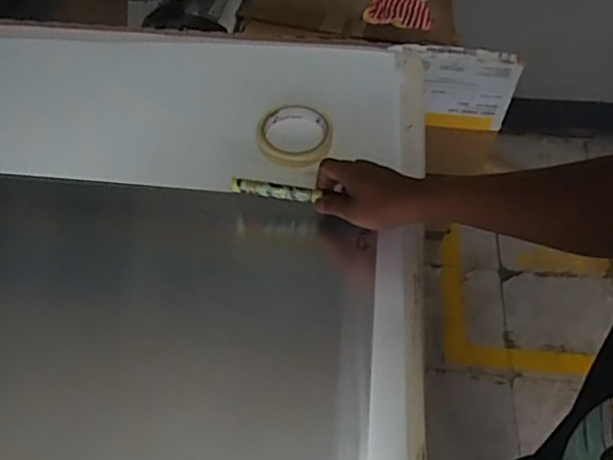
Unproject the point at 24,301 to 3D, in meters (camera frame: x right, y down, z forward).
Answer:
(-0.407, 0.103, 0.872)

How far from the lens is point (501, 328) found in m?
1.475

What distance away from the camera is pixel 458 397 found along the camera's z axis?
1.331 m

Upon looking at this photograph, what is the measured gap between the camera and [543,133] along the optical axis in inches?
68.59

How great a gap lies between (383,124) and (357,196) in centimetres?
20.7

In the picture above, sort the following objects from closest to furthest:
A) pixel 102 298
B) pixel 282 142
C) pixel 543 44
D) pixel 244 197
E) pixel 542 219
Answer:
pixel 542 219
pixel 244 197
pixel 282 142
pixel 102 298
pixel 543 44

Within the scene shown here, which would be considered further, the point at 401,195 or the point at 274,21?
the point at 274,21

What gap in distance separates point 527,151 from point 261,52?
1189 millimetres

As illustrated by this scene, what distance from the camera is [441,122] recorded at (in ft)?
3.183

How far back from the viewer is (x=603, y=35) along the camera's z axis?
4.528 ft

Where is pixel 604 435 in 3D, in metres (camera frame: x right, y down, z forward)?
(0.135, 0.093, 0.274)

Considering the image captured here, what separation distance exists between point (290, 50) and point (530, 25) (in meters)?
0.800

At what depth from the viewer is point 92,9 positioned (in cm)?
148.9

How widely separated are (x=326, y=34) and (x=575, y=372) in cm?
93.6

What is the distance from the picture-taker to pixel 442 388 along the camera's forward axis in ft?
4.448

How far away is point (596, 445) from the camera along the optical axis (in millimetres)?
277

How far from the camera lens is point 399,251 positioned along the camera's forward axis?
634mm

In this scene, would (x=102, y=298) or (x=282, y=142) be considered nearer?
(x=282, y=142)

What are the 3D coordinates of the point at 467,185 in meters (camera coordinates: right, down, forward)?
(0.142, -0.039, 0.534)

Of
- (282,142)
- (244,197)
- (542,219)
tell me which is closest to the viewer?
(542,219)

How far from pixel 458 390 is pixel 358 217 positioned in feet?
2.922

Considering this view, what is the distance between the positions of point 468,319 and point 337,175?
38.36 inches

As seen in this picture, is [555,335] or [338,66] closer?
[338,66]
